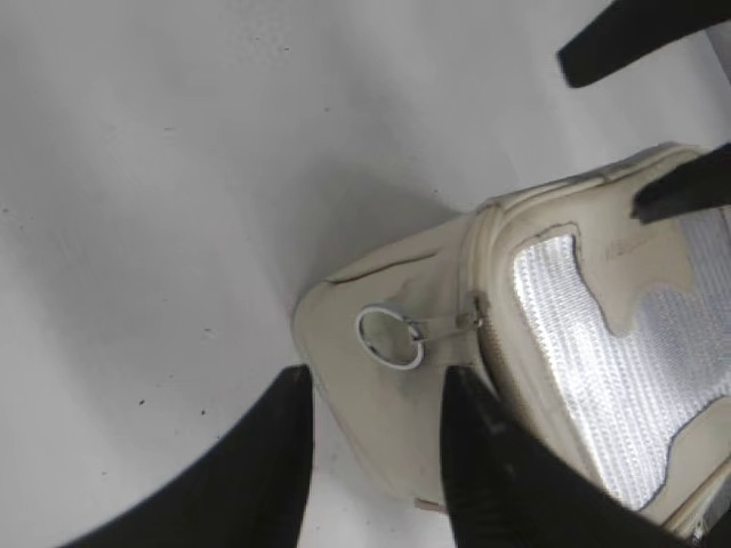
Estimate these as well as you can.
Say whether the point at (104, 176) is located less than 10 centimetres from the camera that shot this. Write 1 for yes and 0 for no.
0
how about the point at (256, 453), is it farther than 10 centimetres from the camera
Write 1 for yes and 0 for no.
0
Which is at a greater distance from the camera, the point at (500, 136) or the point at (511, 478)?
The point at (500, 136).
How far does the camera sit from the point at (13, 323), in centimeters?
24.0 centimetres.
Given the point at (511, 430) and the point at (521, 104), return the one closer to the camera.
The point at (511, 430).
how far apart the point at (500, 136) and the point at (256, 453)
Measure in centimeters.
38.9 centimetres.
